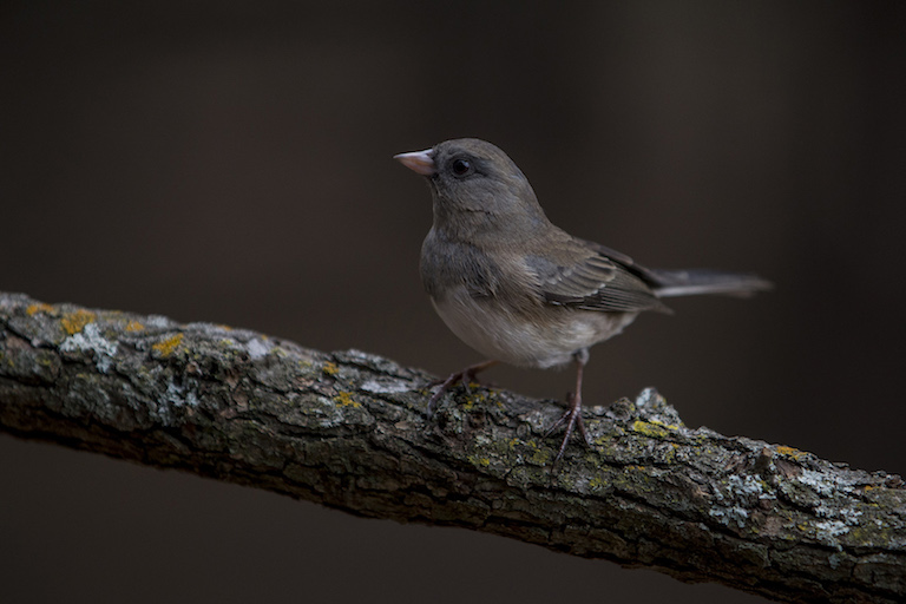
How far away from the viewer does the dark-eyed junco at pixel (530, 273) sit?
That's 37.6 centimetres.

